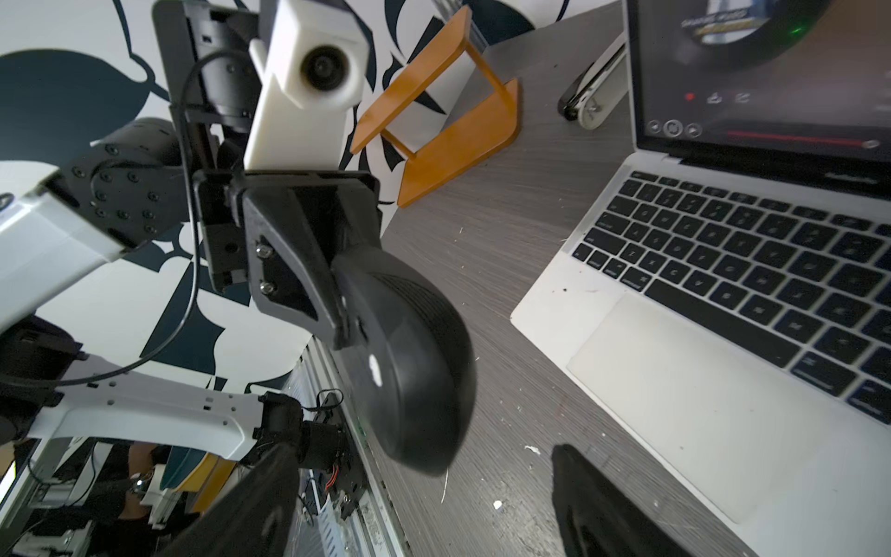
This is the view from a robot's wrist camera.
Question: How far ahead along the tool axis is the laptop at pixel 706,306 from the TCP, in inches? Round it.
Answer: ~6 inches

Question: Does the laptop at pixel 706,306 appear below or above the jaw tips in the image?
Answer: above

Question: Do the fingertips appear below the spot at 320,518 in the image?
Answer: no

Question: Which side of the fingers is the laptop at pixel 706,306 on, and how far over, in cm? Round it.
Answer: 21 centimeters to the right

